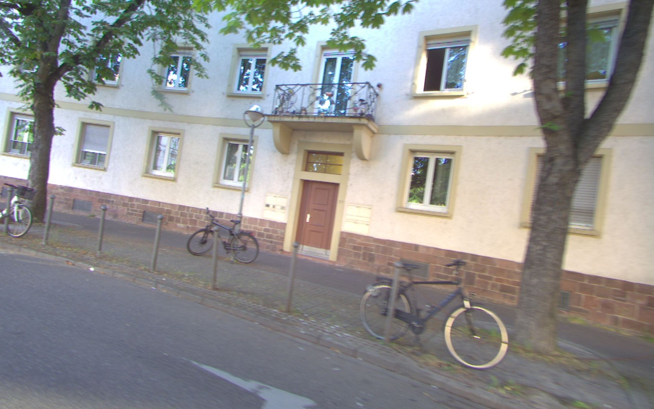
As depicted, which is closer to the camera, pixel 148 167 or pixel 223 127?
pixel 223 127

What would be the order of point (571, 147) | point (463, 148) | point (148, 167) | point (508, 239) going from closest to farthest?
1. point (571, 147)
2. point (508, 239)
3. point (463, 148)
4. point (148, 167)

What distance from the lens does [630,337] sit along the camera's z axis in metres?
6.69

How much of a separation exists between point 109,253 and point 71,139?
8474 millimetres

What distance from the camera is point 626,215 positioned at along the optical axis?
286 inches

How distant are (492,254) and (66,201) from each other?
47.9 ft

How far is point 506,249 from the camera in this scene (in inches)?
330

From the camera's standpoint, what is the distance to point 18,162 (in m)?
13.8

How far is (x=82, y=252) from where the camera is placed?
24.7ft

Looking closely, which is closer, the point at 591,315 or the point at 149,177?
the point at 591,315

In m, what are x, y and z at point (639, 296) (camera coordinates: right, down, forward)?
(6.03, 1.71, 6.96)

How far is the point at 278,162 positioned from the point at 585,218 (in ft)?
26.8

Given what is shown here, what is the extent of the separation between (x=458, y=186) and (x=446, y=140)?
118 cm

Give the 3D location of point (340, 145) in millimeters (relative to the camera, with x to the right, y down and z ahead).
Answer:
(397, -1669, 10716)

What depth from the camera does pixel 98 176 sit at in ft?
44.1

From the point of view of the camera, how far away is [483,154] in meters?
8.88

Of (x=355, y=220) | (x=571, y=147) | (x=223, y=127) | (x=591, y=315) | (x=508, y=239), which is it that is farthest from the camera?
(x=223, y=127)

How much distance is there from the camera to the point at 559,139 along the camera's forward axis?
4.79 meters

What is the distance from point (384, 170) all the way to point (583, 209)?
4.65 m

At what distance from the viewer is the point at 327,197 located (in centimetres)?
1102

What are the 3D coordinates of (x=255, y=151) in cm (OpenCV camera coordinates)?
(-233, -165, 1180)

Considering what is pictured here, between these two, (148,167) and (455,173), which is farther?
(148,167)

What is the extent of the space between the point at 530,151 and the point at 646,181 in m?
2.12
